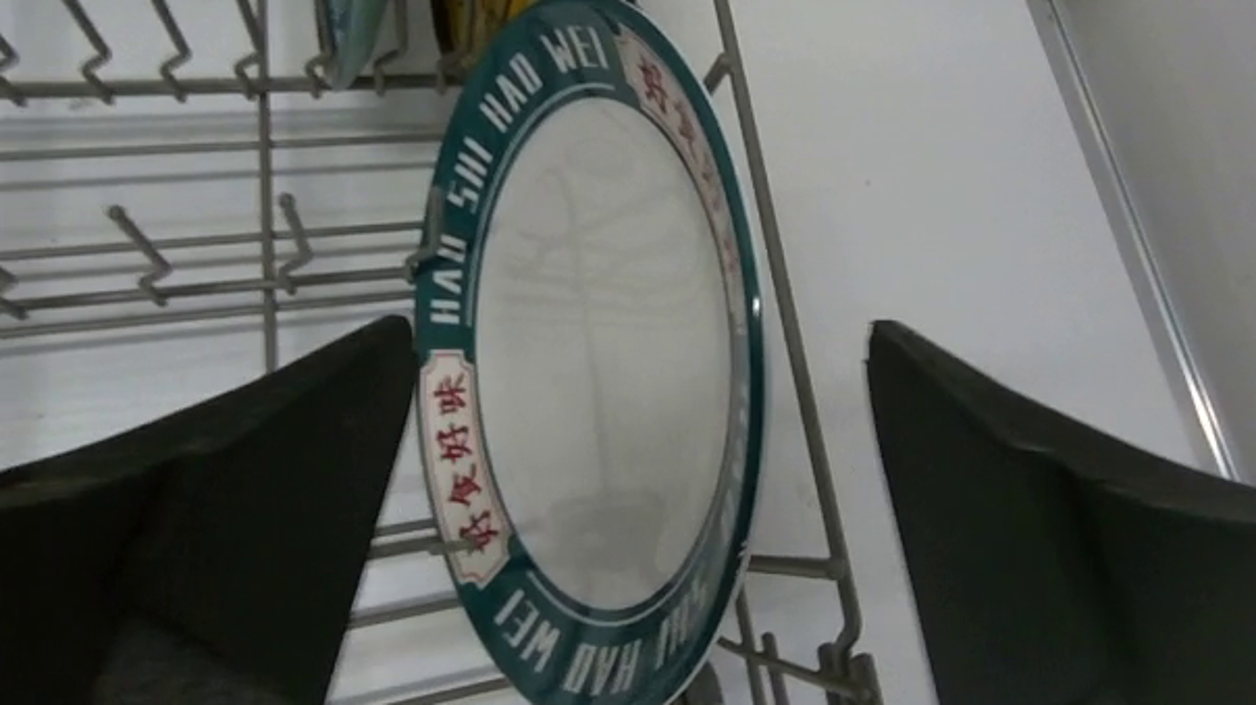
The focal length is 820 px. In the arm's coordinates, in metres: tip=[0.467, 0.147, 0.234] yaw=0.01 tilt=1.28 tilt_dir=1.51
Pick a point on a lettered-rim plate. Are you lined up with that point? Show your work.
Lettered-rim plate: at (589, 666)
Spot straight below the gripper: (569, 433)
Error right in the picture ≈ 0.007 m
Error up in the picture ≈ -0.062 m
Picture right, in the arm's axes = (cos(yaw), sin(yaw)) = (cos(0.01), sin(0.01)) = (1.000, 0.010)
Picture up, in the arm's axes = (-sin(yaw), cos(yaw)) = (-0.010, 1.000)
Move = error right · picture right + error up · picture up = 0.007 · (1.000, 0.010) + (-0.062) · (-0.010, 1.000) = (0.008, -0.062) m
Goal = tip + move = (0.467, 0.147) + (0.008, -0.062) = (0.475, 0.085) m
Length of the move = √(0.008² + (-0.062)²) = 0.063 m
Lined up (within 0.02 m)? 0.063 ≥ 0.02, so no
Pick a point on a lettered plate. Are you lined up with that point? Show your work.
Lettered plate: at (593, 412)
Spot straight below the gripper: (569, 433)
Error right in the picture ≈ 0.005 m
Error up in the picture ≈ 0.005 m
Picture right, in the arm's axes = (cos(yaw), sin(yaw)) = (cos(0.01), sin(0.01)) = (1.000, 0.010)
Picture up, in the arm's axes = (-sin(yaw), cos(yaw)) = (-0.010, 1.000)
Move = error right · picture right + error up · picture up = 0.005 · (1.000, 0.010) + 0.005 · (-0.010, 1.000) = (0.005, 0.005) m
Goal = tip + move = (0.467, 0.147) + (0.005, 0.005) = (0.472, 0.152) m
Length of the move = √(0.005² + 0.005²) = 0.007 m
Lined up (within 0.02 m)? 0.007 < 0.02, so yes
